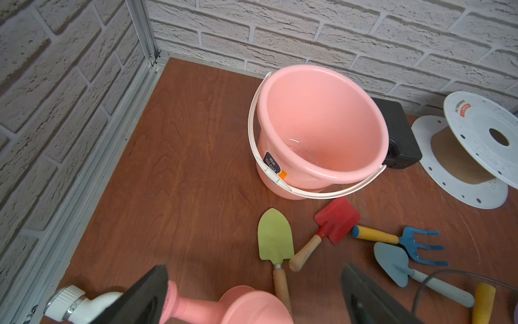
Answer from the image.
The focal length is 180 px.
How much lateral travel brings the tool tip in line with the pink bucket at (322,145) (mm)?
right by 159
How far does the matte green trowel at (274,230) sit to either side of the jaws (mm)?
right by 40
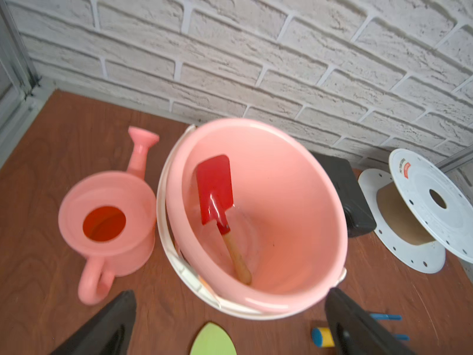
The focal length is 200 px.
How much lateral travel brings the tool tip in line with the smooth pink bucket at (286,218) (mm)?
right by 89
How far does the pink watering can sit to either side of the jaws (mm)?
left by 145
